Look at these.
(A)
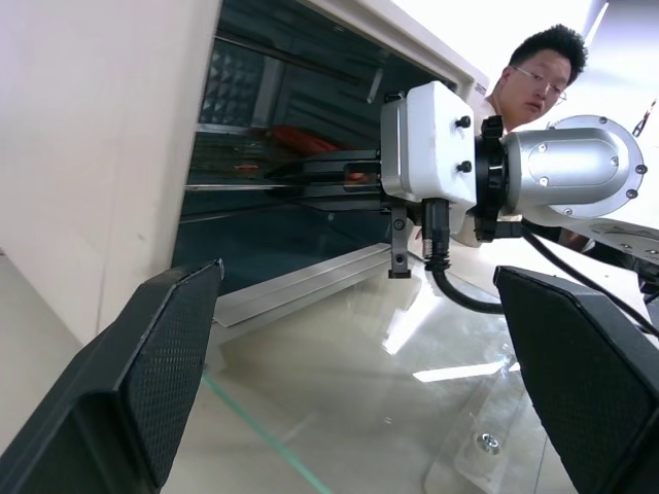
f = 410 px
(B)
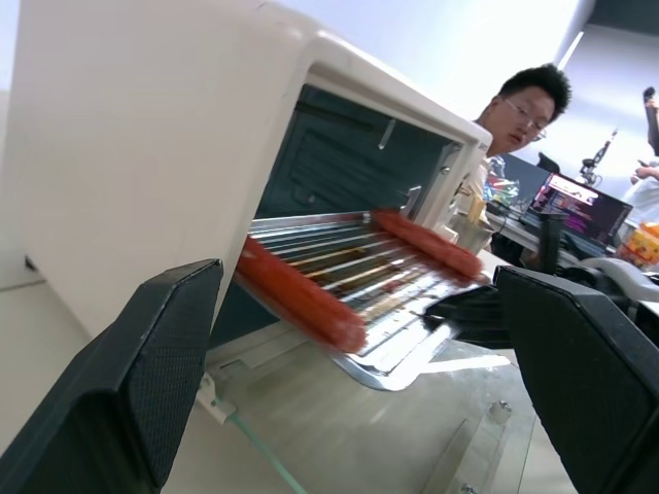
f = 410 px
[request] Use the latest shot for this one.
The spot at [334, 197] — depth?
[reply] 18.3 inches
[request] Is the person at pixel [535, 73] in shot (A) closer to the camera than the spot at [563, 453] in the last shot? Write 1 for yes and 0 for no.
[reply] 0
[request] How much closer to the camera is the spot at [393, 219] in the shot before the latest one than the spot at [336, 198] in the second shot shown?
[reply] 9.1 inches
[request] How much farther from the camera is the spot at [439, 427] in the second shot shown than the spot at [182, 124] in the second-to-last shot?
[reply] 6.6 inches
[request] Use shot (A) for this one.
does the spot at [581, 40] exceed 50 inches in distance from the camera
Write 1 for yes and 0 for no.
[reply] 0
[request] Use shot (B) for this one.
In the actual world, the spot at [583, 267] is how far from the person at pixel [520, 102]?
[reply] 32.9 inches
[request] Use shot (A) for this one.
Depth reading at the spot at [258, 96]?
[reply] 16.5 inches
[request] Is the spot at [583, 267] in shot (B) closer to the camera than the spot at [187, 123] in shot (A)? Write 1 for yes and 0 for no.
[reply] 0
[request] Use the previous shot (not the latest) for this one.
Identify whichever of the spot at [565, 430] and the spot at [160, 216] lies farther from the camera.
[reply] the spot at [160, 216]
